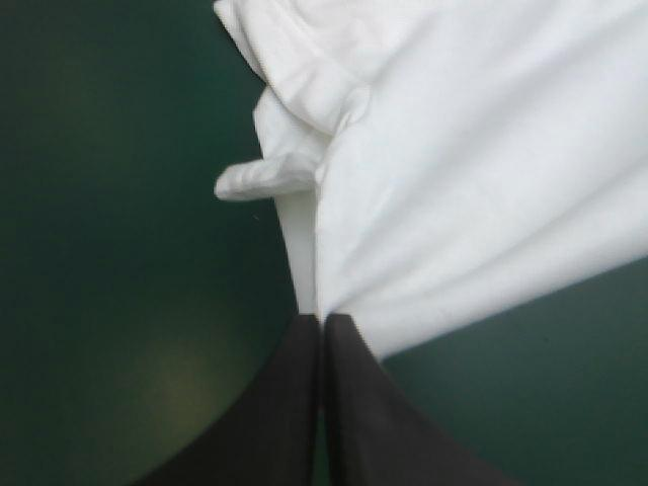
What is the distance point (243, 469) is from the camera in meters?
0.061

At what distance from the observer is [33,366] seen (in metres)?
0.321

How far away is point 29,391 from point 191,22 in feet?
0.846

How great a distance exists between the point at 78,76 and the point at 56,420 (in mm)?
223

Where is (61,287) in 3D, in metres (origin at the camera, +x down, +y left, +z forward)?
(0.044, 0.166, 0.324)

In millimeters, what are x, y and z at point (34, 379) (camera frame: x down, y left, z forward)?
(102, 180, 320)

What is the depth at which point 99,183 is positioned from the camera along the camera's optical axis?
1.079 ft

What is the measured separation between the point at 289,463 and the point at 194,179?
27.2cm

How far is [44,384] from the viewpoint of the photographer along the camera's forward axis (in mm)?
319

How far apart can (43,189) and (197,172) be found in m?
0.106

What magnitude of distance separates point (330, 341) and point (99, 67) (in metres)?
0.306

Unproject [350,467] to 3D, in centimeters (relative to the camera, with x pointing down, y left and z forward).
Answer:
(3.1, -0.4, 6.3)

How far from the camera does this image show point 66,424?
31.5 centimetres

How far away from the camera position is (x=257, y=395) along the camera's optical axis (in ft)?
0.267

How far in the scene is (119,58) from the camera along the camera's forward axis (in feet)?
1.098

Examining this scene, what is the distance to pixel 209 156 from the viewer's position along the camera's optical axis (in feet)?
1.045

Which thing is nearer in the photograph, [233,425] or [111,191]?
[233,425]

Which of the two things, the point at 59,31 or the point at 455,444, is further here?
the point at 59,31

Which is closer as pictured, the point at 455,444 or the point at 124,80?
the point at 455,444

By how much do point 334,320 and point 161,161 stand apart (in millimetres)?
244

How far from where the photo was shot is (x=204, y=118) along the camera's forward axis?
32.2cm
